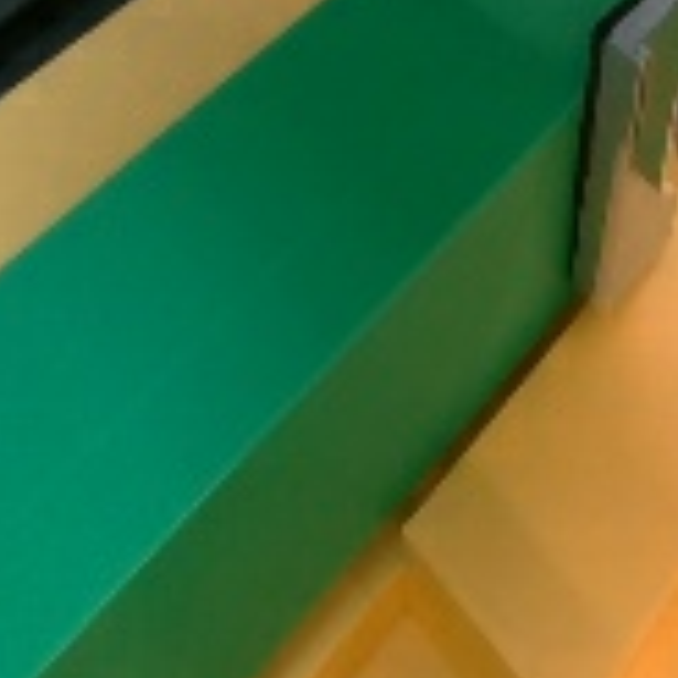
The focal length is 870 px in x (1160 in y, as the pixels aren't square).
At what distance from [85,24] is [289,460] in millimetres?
183

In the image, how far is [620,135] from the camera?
10.6cm

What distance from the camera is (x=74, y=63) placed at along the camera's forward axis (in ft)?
0.555

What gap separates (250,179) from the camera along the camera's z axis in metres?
0.110

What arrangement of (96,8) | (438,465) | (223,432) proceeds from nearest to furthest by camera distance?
1. (223,432)
2. (438,465)
3. (96,8)

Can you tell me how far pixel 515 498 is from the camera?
126 millimetres

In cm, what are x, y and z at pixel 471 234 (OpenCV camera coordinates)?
(1.7, -1.0, 10.6)

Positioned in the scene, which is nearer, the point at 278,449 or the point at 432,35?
the point at 278,449

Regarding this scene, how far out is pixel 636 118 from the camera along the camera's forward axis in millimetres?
104

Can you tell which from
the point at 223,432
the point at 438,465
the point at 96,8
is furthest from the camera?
the point at 96,8

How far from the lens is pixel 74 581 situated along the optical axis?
9.0 cm

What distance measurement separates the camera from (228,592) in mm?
105

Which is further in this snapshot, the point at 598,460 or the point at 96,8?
the point at 96,8

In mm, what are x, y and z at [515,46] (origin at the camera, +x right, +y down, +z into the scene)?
(24, -30, 116)

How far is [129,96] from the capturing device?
0.165 m

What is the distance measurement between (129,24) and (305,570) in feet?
0.314

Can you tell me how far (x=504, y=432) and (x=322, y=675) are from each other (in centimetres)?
3.8

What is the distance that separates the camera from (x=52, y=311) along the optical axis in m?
0.104

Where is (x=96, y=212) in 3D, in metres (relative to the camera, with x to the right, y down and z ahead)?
(-0.029, -0.012, 0.110)

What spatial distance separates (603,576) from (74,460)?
0.234 feet

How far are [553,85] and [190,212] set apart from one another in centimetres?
4.8

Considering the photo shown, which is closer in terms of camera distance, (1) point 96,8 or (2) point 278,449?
(2) point 278,449

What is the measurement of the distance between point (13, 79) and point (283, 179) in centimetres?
16.3
